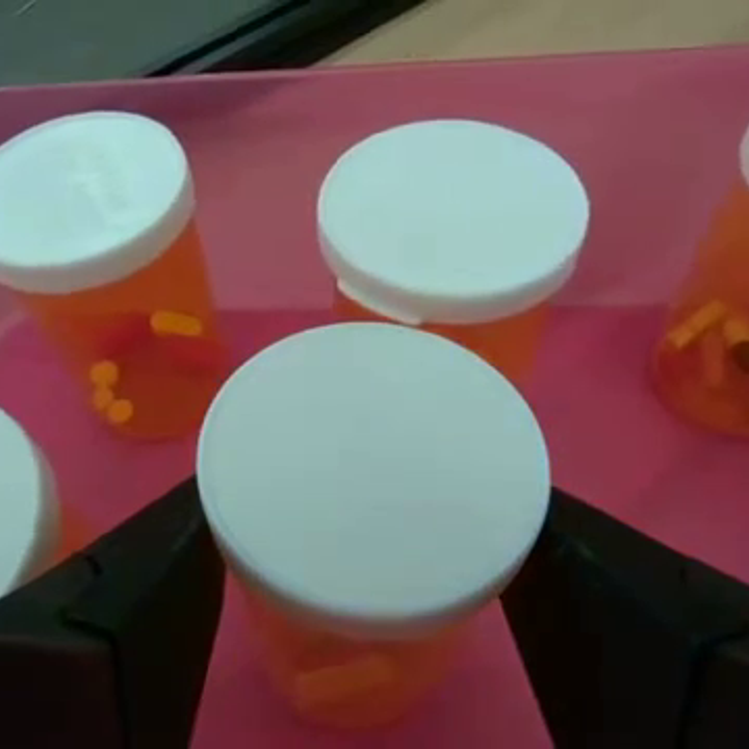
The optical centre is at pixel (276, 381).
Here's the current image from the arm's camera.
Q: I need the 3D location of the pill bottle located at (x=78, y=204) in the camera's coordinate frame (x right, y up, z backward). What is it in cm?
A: -3.7, 3.3, -12.6
